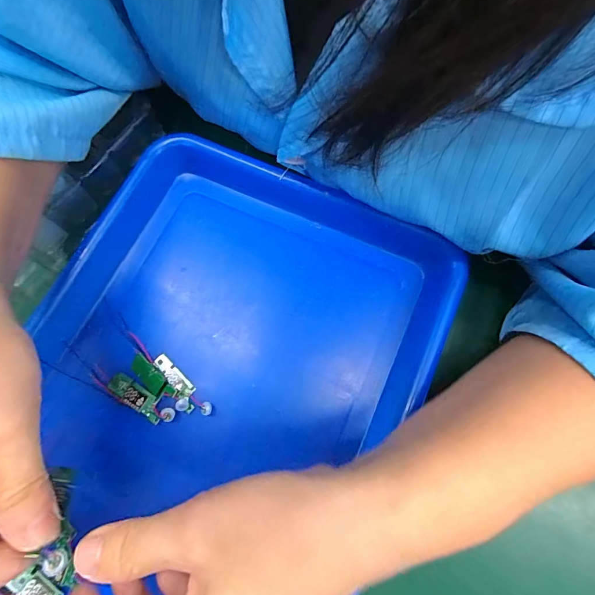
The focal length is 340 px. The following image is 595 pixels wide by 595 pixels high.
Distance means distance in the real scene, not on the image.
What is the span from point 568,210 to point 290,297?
16.5cm

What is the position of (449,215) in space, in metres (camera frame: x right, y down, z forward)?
(0.082, -0.045, 0.185)

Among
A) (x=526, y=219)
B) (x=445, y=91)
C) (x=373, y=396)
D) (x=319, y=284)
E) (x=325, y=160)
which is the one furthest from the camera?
(x=319, y=284)

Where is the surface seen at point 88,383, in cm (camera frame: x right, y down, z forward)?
(-13.9, 5.7, 22.4)

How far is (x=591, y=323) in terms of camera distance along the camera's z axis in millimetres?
159

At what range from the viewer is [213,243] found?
10.04 inches

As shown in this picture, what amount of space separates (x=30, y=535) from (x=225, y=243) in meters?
0.187

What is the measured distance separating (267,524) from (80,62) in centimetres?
27.1

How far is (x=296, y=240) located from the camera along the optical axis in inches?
10.15

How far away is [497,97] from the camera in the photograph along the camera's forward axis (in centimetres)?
12.8

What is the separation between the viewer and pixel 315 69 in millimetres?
165

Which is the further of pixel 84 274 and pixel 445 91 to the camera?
pixel 84 274

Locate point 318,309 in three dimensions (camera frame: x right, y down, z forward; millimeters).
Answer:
(15, 8, 252)

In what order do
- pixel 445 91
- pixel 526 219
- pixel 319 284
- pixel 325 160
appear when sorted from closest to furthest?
1. pixel 445 91
2. pixel 526 219
3. pixel 325 160
4. pixel 319 284

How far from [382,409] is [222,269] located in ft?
0.479

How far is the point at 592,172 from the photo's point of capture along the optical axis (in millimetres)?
137

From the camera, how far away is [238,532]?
0.391ft

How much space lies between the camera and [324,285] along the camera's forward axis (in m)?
0.254

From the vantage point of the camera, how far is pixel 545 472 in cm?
14.3

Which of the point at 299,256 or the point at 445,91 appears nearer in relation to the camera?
the point at 445,91

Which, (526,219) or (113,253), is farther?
(113,253)

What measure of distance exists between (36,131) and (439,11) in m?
0.213

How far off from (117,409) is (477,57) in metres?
0.265
